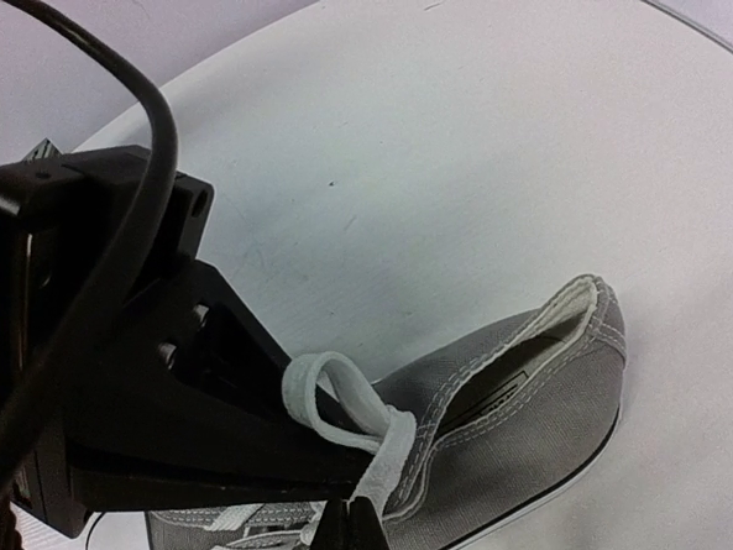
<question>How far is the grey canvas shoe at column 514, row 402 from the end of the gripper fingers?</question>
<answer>0.066 metres.</answer>
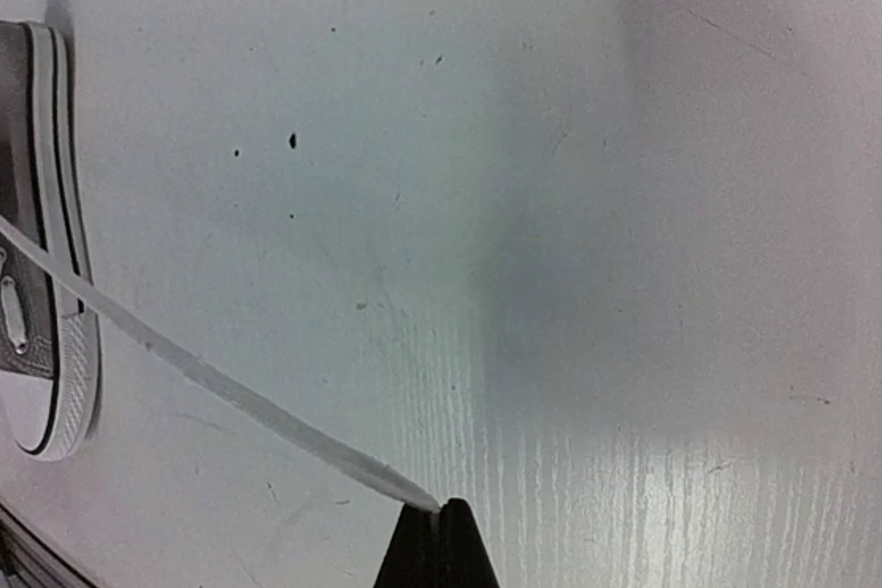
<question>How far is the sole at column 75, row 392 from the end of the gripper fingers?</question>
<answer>0.236 metres.</answer>
